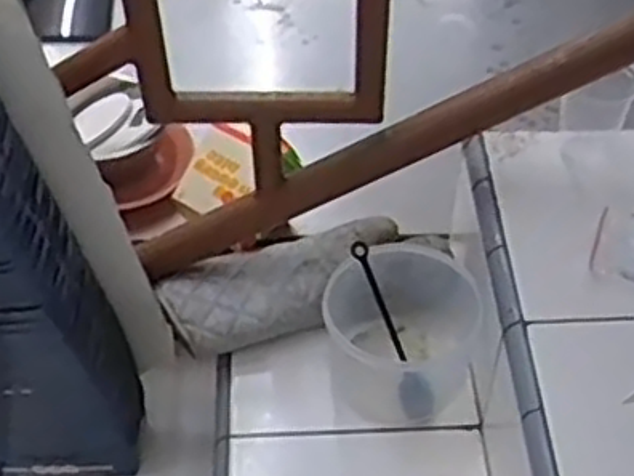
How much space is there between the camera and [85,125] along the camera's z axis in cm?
121.5

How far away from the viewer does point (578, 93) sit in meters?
0.997

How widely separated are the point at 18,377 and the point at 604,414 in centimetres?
61.8

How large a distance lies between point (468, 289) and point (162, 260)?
1.157ft

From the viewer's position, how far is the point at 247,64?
1595mm

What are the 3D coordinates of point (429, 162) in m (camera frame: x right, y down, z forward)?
(0.133, -0.088, 1.099)

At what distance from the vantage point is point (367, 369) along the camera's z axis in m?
0.987

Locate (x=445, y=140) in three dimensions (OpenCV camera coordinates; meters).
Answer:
(0.142, -0.106, 1.024)

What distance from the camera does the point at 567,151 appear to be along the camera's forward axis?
1.033 metres

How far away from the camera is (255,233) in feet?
3.613

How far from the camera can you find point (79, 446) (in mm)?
1107

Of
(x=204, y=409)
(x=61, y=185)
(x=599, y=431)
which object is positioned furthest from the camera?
(x=204, y=409)

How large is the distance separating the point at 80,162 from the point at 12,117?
72 mm

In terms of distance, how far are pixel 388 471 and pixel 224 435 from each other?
0.603 ft

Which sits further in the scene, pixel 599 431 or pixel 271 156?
pixel 271 156

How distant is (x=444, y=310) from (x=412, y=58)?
642mm

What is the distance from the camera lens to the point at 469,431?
99.7cm

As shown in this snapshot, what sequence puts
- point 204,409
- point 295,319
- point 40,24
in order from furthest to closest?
1. point 40,24
2. point 204,409
3. point 295,319

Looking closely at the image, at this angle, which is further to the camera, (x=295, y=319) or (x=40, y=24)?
(x=40, y=24)

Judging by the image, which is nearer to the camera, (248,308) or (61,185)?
(61,185)

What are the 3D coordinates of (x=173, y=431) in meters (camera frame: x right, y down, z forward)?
(-0.189, 0.257, 1.235)

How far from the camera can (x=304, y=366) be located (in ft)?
3.522

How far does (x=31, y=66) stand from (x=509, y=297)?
487mm
